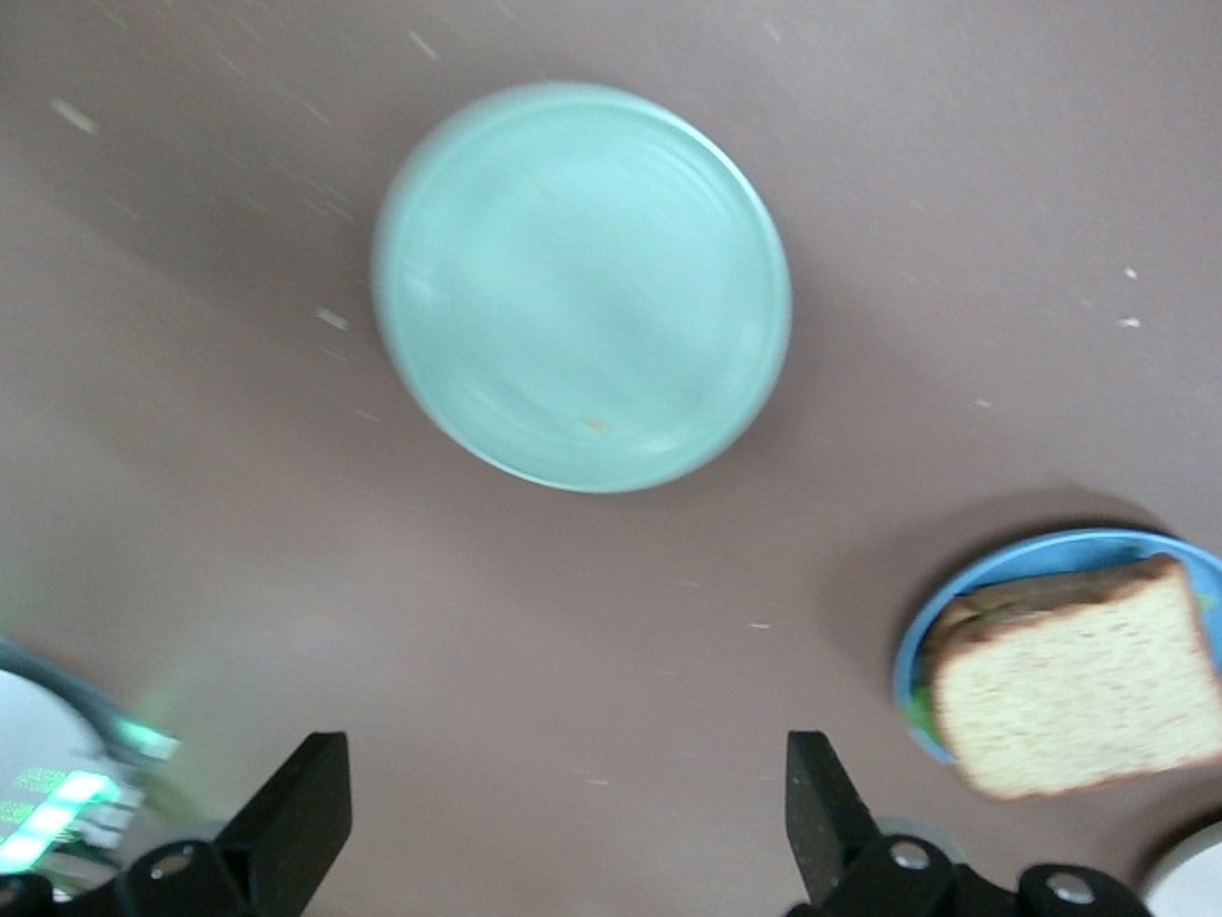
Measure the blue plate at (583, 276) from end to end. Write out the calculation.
Physical span ≈ 21.4 cm
Endpoints: (429, 138), (731, 440)
Apparent span = √((731 - 429)² + (440 - 138)²) = 427 px
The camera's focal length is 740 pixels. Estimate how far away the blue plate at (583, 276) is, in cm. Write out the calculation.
Distance = focal length · physical span / apparent span = 740 · 21.4 / 427 = 37.1 cm
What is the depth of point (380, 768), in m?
0.58
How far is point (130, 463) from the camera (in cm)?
46.7
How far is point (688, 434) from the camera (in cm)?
40.3
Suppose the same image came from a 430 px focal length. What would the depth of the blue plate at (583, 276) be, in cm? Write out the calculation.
Distance = focal length · physical span / apparent span = 430 · 21.4 / 427 = 21.6 cm
